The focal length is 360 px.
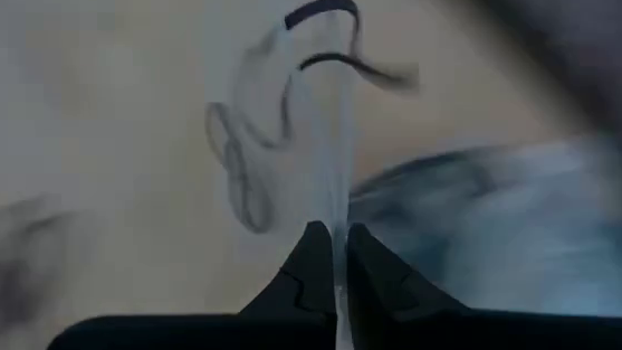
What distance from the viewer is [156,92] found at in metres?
0.255

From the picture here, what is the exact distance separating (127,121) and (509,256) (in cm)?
26.3

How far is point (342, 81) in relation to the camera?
26.9 centimetres

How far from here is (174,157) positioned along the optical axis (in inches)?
9.69

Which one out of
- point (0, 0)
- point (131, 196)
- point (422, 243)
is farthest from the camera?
point (0, 0)

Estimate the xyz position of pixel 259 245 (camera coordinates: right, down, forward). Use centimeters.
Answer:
(-3.4, 4.7, 23.9)

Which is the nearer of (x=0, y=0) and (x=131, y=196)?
(x=131, y=196)

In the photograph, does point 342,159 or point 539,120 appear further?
point 539,120

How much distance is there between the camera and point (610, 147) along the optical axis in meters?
0.265

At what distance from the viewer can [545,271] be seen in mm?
218

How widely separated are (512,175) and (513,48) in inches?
4.27

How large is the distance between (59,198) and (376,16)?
26.4 centimetres

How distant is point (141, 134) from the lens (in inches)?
9.74

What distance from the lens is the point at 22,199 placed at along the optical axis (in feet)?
0.757

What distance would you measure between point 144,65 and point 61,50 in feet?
0.201

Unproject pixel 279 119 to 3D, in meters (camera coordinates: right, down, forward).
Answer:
(-0.023, -0.040, 0.258)

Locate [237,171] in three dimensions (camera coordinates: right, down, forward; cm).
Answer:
(-5.1, -0.2, 24.8)

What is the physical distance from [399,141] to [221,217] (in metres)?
0.136

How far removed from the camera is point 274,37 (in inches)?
10.71

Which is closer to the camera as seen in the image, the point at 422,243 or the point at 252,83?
the point at 422,243

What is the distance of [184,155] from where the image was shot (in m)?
0.247

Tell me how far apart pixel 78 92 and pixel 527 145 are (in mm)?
327

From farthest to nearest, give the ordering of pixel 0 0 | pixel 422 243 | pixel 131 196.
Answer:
1. pixel 0 0
2. pixel 131 196
3. pixel 422 243
